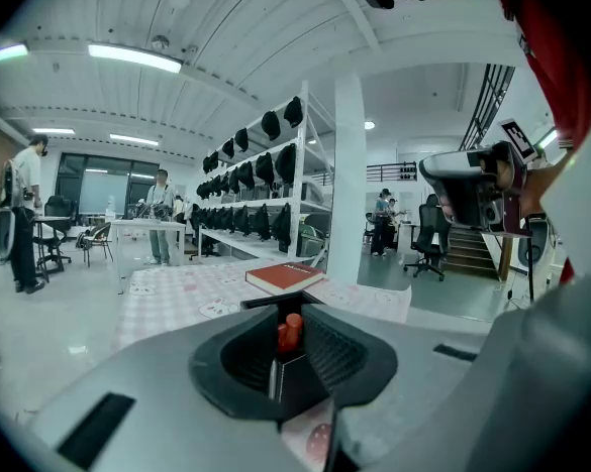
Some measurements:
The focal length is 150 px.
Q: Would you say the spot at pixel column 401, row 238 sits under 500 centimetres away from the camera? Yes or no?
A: yes
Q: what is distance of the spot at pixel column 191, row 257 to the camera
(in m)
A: 2.617 metres
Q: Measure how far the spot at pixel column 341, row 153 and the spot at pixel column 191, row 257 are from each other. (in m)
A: 3.048 metres
